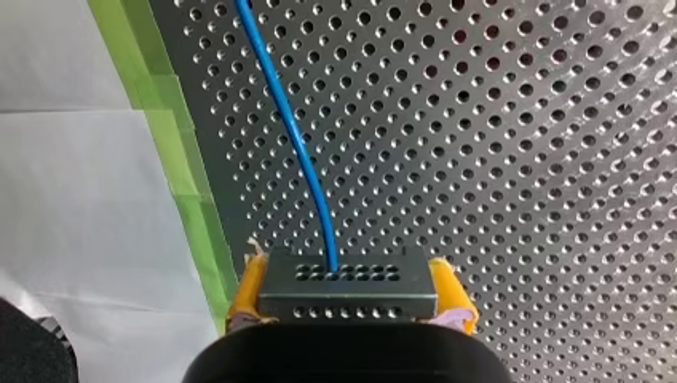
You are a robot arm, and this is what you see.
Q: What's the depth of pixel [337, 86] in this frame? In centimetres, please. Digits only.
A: 35.0
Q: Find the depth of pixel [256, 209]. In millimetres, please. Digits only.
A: 428
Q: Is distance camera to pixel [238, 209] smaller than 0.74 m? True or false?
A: True.
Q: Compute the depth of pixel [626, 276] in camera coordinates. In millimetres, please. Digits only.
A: 378
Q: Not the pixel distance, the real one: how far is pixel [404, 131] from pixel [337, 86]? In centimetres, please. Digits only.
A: 6.0
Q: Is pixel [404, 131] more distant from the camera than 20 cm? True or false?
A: True.
